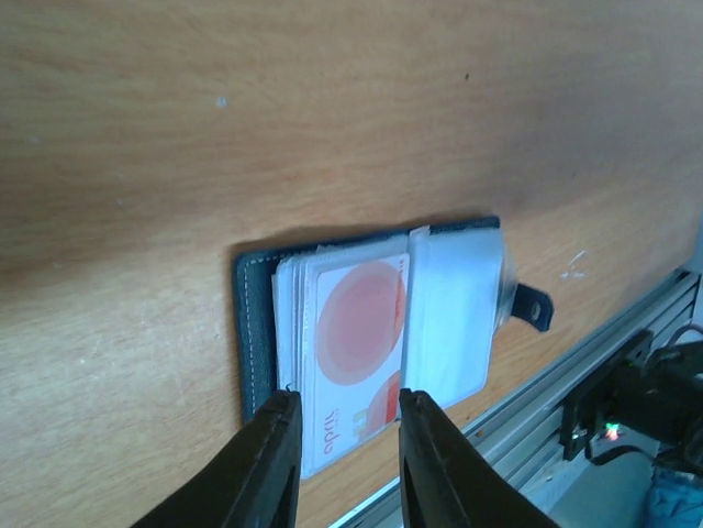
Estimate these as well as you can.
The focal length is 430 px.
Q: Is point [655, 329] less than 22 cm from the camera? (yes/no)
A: no
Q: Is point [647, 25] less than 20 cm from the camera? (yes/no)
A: no
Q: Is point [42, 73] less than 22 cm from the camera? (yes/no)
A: yes
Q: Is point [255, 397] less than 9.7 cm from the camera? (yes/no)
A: no
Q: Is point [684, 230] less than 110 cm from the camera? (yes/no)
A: yes
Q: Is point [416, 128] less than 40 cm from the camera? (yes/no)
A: yes
